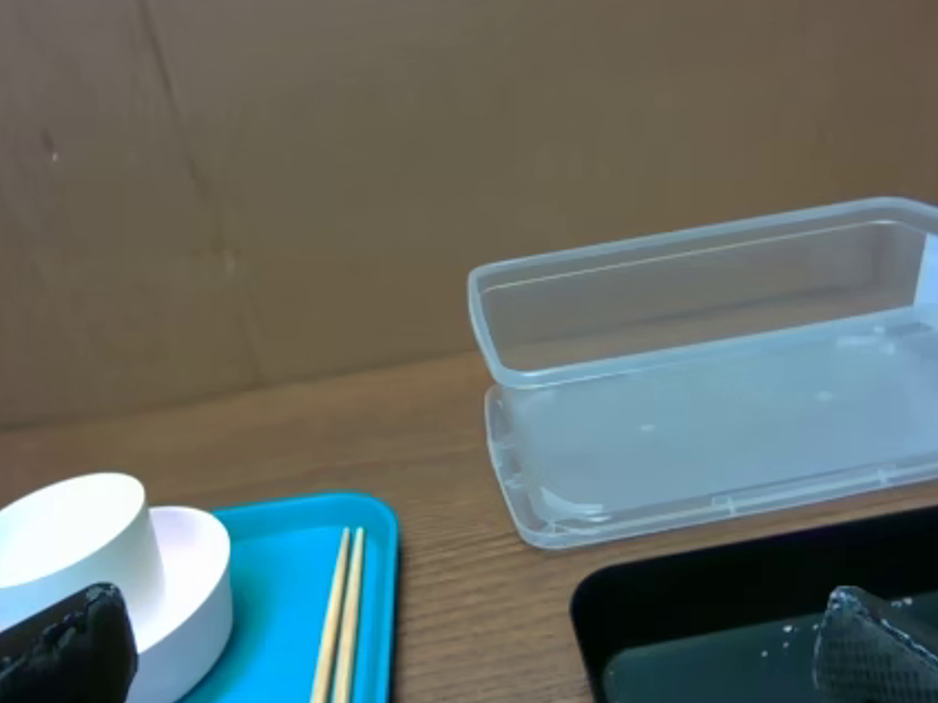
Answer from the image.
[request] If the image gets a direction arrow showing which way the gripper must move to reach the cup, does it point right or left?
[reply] left
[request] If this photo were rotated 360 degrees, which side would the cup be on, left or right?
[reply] left
